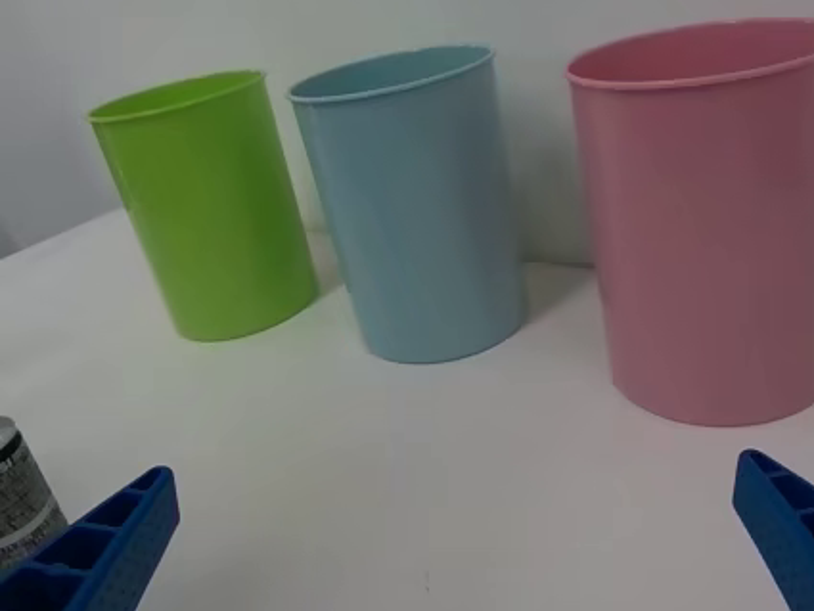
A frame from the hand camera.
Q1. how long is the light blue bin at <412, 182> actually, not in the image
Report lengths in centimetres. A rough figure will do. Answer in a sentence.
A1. Judging from the image, the light blue bin at <412, 182> is about 27 centimetres long.

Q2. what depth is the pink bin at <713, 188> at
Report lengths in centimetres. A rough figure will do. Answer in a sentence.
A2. The pink bin at <713, 188> is at a depth of 41 centimetres.

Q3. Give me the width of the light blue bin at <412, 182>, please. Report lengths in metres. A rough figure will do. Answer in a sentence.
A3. The true width of the light blue bin at <412, 182> is 0.14 metres.

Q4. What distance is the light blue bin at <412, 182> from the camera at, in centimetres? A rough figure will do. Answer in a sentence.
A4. Seen from the camera, the light blue bin at <412, 182> lies at a depth of 54 centimetres.

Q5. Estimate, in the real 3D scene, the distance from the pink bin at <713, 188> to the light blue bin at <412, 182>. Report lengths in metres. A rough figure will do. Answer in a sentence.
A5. Going straight from the pink bin at <713, 188> to the light blue bin at <412, 182> covers 0.21 metres.

